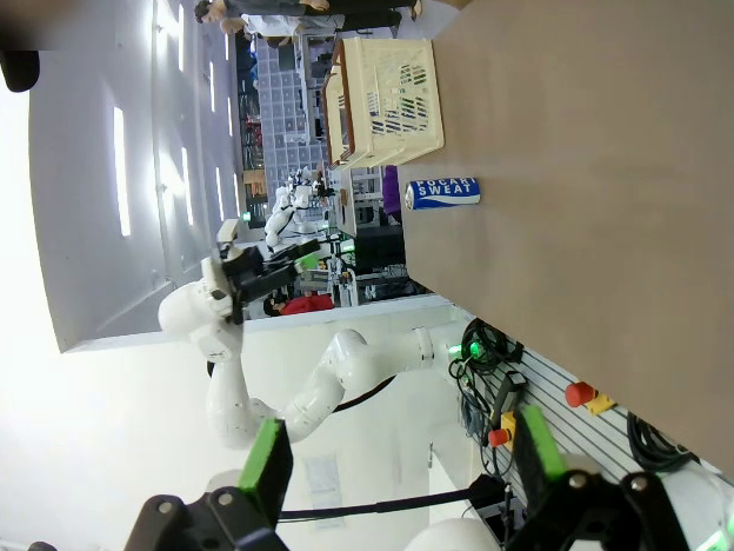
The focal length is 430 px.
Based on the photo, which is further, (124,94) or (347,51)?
(124,94)

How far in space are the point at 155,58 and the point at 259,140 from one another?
118.37 inches

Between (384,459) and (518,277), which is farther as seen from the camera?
(384,459)

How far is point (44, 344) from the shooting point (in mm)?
1806

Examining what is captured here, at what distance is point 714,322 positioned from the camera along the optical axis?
0.961ft

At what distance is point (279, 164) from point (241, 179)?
0.666 m

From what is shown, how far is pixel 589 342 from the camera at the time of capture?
19.27 inches

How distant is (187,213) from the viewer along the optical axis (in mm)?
4538

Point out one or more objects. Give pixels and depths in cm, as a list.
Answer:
- can [441,193]: 72.4 cm

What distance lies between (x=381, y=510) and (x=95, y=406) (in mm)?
1886

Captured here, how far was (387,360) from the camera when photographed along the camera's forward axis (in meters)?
1.086

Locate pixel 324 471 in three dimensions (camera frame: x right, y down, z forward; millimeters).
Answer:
(-241, 1090, 2192)

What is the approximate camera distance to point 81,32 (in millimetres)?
2252

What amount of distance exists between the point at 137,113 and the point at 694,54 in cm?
407.0

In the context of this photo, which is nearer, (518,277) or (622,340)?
(622,340)

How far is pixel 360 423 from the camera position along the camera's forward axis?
7.173 ft

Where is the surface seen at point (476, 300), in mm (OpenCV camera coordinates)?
(219, 50, 828)

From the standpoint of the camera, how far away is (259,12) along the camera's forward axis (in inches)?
108.19
